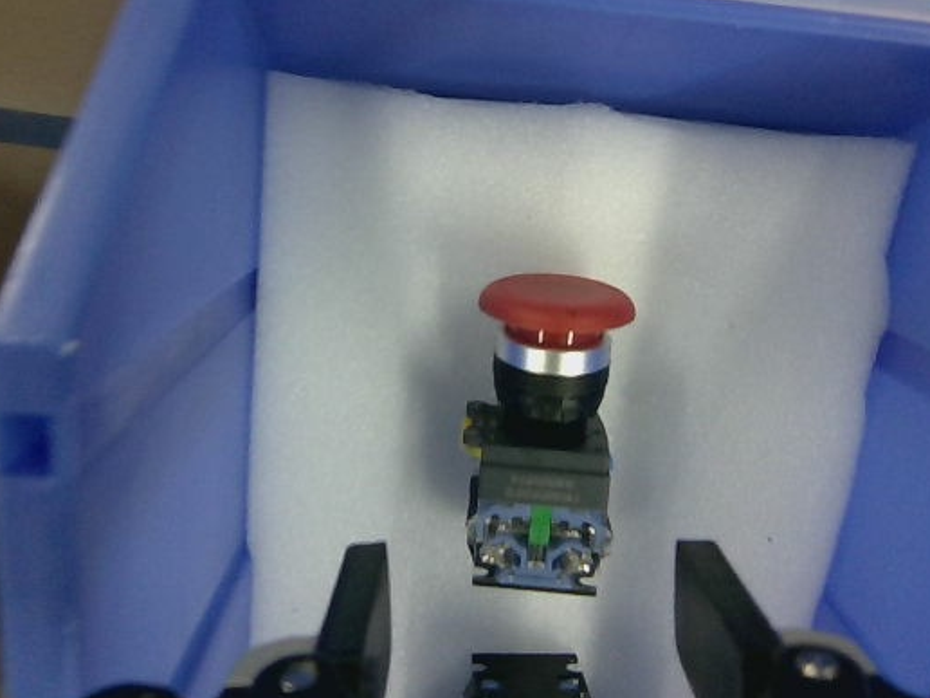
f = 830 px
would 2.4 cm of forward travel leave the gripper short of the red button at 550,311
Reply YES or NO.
YES.
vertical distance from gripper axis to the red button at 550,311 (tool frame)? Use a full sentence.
To bring the jaws onto the red button at 550,311 vertically in the wrist view, the gripper should travel 4.9 cm up.
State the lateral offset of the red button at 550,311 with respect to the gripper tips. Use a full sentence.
To line the gripper up with the red button at 550,311, it needs to move 0.7 cm right.
